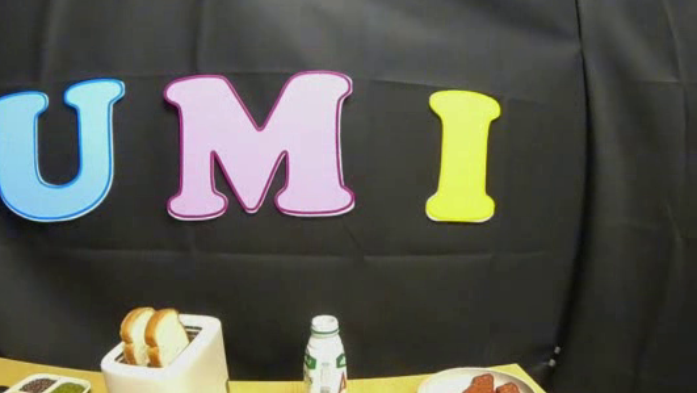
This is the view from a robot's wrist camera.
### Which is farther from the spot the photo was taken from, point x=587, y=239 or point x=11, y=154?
point x=587, y=239

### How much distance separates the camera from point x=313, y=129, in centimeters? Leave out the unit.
81.6

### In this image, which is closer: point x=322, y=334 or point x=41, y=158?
point x=322, y=334

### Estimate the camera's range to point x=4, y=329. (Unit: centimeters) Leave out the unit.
67.4

